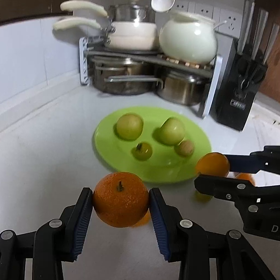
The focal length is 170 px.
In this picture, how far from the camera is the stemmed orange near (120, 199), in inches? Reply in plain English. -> The stemmed orange near (120, 199) appears at a camera distance of 3.9in.
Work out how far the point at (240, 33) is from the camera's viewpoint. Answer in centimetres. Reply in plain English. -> The point at (240, 33) lies at roughly 26.1cm from the camera.
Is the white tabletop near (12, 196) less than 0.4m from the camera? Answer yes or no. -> Yes
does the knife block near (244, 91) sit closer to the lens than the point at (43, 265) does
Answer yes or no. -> No
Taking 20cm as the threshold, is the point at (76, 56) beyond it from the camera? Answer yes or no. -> Yes
